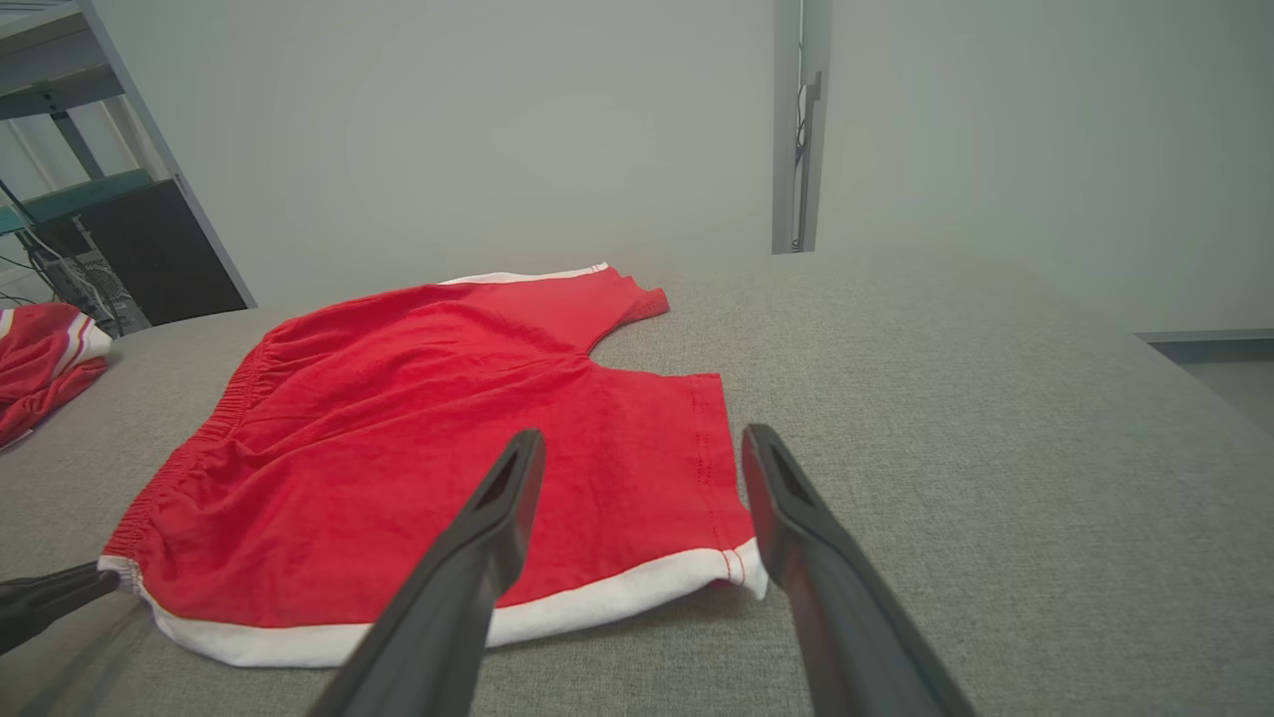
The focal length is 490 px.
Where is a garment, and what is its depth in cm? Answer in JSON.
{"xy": [428, 449], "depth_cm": 26.8}
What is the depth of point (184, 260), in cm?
146.4
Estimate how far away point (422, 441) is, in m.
0.271
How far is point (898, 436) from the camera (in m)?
0.245
